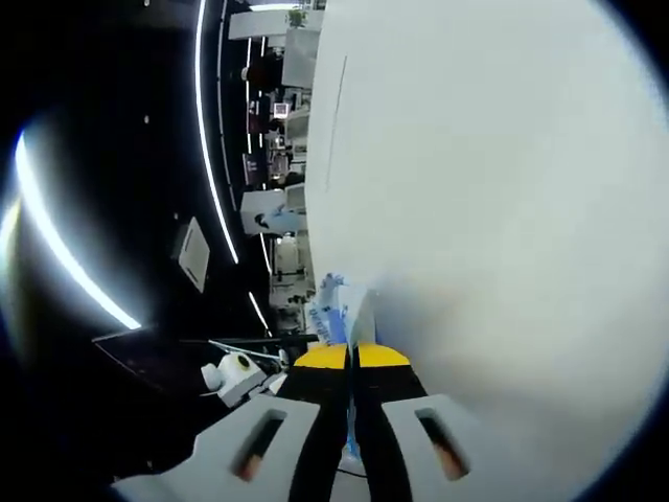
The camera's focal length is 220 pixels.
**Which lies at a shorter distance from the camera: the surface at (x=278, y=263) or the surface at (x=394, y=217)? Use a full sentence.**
Of the surface at (x=394, y=217) and the surface at (x=278, y=263), the one nearer the lens is the surface at (x=394, y=217).

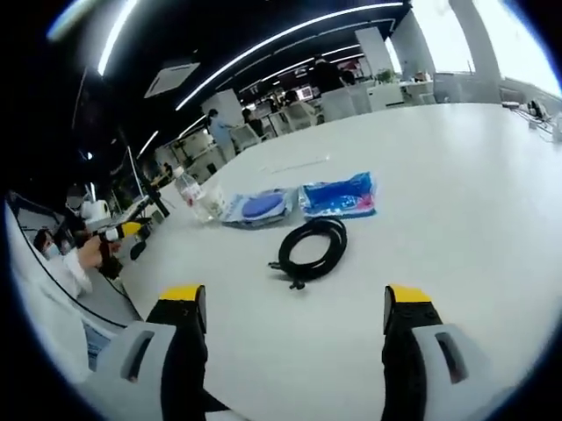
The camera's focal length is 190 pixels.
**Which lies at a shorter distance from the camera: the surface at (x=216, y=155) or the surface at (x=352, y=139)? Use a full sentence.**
Of the surface at (x=352, y=139) and the surface at (x=216, y=155), the one nearer the lens is the surface at (x=352, y=139).

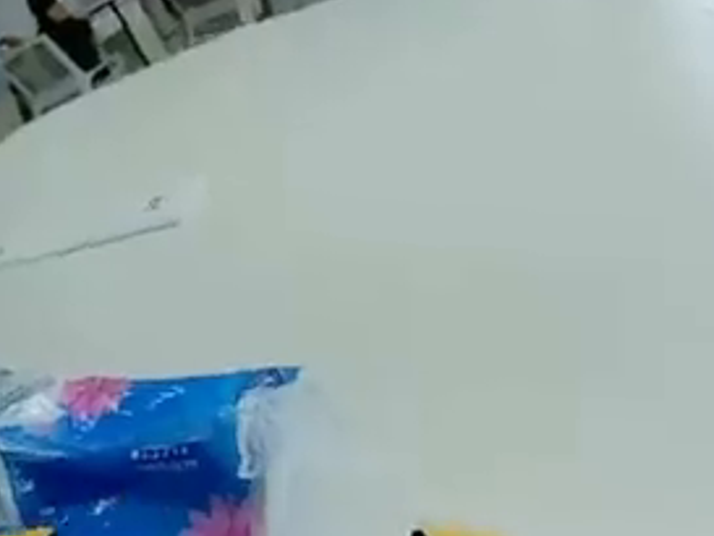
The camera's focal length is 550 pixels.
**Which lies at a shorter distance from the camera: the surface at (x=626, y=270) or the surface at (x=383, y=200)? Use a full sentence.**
Of the surface at (x=383, y=200) and the surface at (x=626, y=270), the one nearer the lens is the surface at (x=626, y=270).

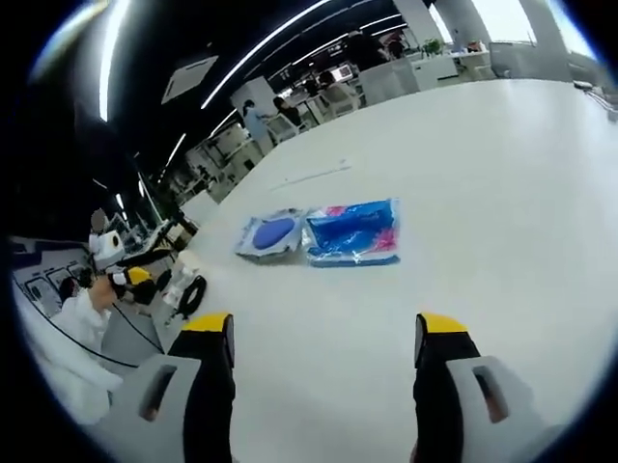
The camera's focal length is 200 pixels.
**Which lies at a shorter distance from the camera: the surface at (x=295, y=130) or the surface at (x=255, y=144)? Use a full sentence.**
Of the surface at (x=255, y=144) and the surface at (x=295, y=130), the one nearer the lens is the surface at (x=295, y=130).

